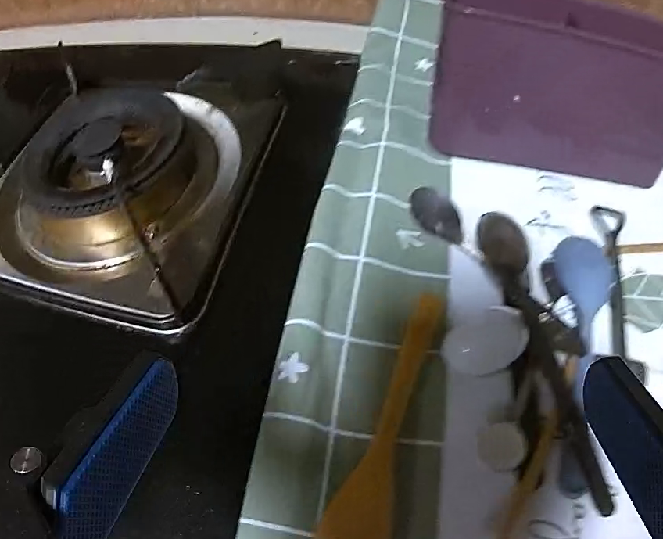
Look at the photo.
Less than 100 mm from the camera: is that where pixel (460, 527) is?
nope

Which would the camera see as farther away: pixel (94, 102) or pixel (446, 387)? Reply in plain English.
Of pixel (94, 102) and pixel (446, 387), the one with the larger depth is pixel (94, 102).

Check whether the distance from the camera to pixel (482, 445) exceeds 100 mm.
yep

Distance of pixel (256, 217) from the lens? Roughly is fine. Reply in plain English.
Pixel (256, 217) sits 275 mm from the camera.

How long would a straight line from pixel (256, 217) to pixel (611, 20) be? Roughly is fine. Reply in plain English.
The Euclidean distance from pixel (256, 217) to pixel (611, 20) measures 286 mm.

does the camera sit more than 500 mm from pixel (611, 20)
nope

